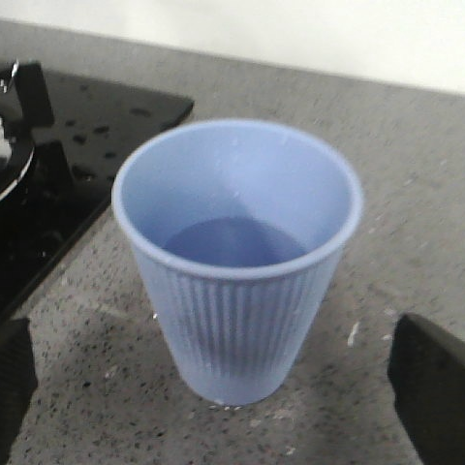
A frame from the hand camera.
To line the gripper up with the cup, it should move 1 centimetre right and 0 centimetres up.
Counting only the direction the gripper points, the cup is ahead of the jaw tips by 10 centimetres.
